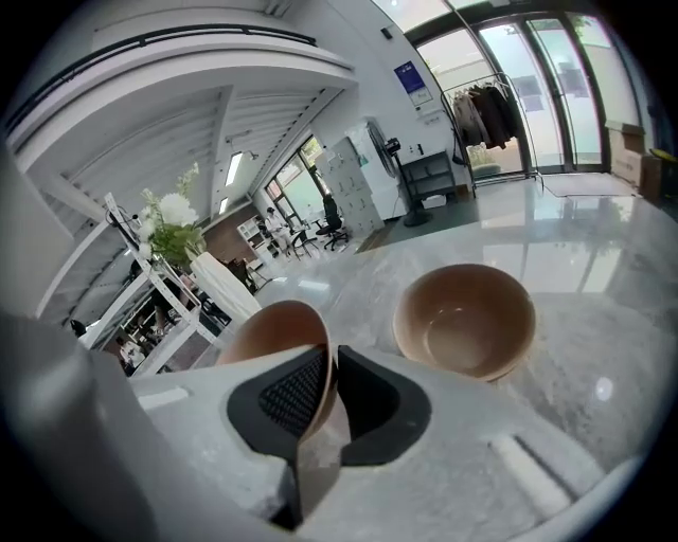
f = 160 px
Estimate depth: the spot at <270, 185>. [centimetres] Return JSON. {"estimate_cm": 473}
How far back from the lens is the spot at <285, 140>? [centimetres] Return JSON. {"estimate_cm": 321}
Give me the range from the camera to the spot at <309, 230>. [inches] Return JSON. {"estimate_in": 178}
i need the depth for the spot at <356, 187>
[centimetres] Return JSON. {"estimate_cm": 274}
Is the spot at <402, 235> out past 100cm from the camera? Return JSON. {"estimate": true}
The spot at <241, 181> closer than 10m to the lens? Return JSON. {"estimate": true}
